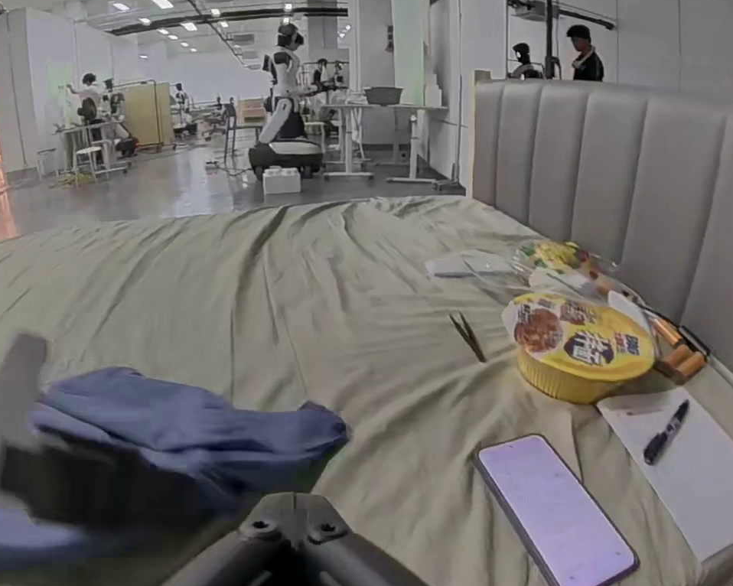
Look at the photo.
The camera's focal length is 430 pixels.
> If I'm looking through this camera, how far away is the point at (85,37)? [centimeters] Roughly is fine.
553cm
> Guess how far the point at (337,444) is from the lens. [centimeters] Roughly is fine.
38cm
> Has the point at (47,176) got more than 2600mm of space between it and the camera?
Yes
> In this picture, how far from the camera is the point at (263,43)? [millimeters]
6372mm
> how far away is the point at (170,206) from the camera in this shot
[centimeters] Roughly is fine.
344cm
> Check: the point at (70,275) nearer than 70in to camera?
Yes
